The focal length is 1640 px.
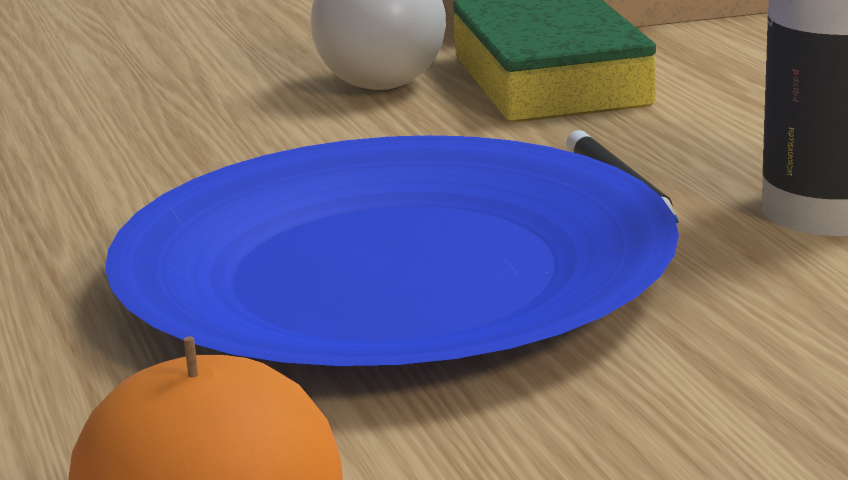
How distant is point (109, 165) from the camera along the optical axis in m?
0.738

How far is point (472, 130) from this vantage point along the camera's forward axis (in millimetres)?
756

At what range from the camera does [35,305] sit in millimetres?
606

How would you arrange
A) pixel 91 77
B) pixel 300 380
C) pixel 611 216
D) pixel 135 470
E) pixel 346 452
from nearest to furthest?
pixel 135 470
pixel 346 452
pixel 300 380
pixel 611 216
pixel 91 77

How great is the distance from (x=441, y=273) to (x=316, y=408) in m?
0.188

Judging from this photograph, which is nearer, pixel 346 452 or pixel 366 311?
pixel 346 452

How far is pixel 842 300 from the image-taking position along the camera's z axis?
1.888 feet

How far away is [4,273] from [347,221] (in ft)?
0.442

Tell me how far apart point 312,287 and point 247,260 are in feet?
0.124

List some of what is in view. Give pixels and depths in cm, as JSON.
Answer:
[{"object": "plate", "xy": [392, 250], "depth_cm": 62.5}]

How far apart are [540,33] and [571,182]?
0.502 ft

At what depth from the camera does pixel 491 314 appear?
0.570 metres

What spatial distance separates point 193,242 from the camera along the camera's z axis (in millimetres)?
624

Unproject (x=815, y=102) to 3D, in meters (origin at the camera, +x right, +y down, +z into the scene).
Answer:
(0.145, -0.051, 0.609)

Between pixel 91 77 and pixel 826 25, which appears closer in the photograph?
pixel 826 25

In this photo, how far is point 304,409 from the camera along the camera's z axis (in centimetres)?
41.3

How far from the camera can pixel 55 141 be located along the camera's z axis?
77.2 cm

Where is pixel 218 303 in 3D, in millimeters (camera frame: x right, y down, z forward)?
(-73, 22, 581)
